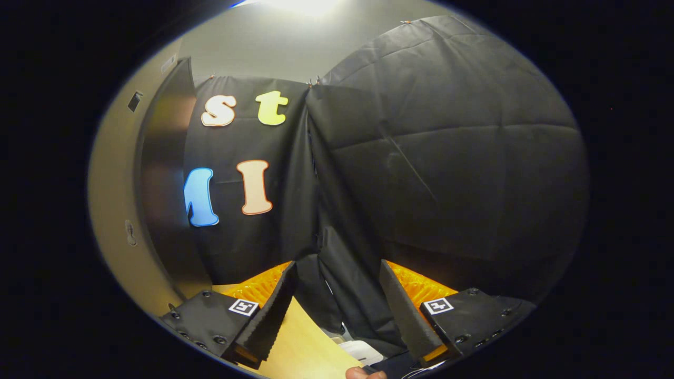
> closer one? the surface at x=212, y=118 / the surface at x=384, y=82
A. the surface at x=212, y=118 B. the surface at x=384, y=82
B
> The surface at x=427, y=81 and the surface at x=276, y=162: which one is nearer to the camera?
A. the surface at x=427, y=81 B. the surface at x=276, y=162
A
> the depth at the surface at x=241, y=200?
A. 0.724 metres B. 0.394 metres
A
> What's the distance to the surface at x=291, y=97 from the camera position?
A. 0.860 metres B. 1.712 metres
A
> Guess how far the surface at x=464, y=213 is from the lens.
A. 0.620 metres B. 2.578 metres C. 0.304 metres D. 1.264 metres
C
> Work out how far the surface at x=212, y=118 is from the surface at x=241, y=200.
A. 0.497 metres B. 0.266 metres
A
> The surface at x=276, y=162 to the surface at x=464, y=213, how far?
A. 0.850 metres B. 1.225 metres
A
